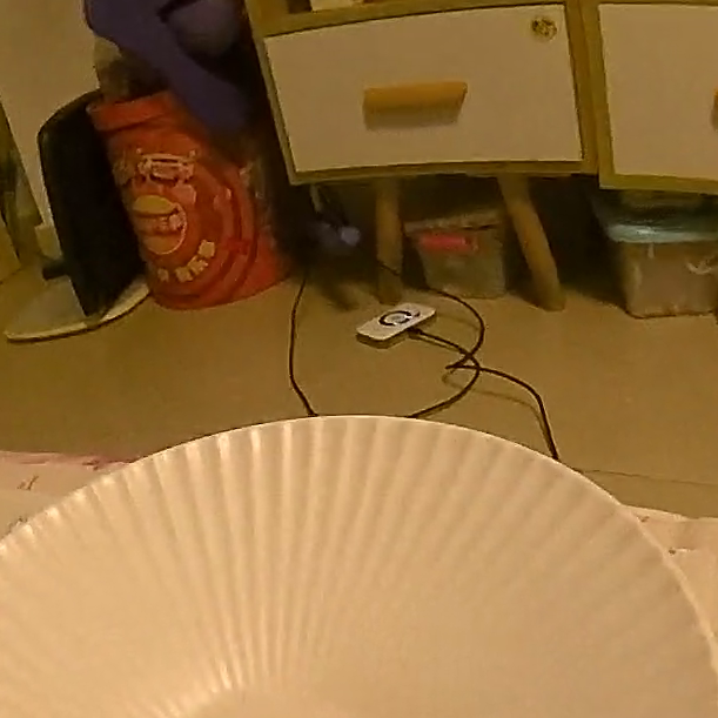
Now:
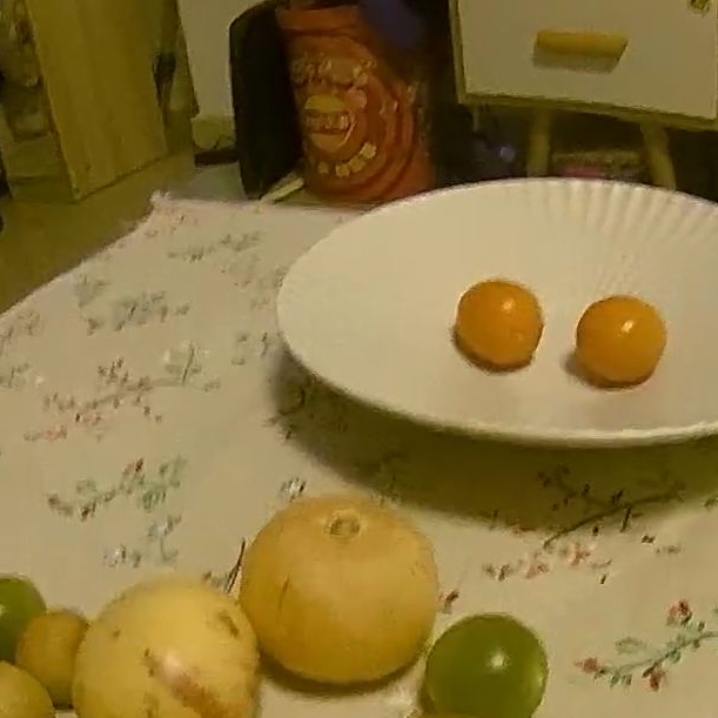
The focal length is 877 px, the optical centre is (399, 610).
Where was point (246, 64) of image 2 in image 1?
[61, 174]
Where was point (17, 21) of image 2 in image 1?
out of view
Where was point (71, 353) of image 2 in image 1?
out of view
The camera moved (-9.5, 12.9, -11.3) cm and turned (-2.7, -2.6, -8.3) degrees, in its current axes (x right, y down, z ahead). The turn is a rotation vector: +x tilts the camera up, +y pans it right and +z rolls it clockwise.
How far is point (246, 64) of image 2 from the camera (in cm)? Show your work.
Match in image 1: (61, 174)
Lens distortion: too large to triangulate
Depth ≈ 117.9 cm
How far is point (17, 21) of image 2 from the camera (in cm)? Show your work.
Match in image 1: out of view, so can't triangulate
Depth ≈ 132.1 cm
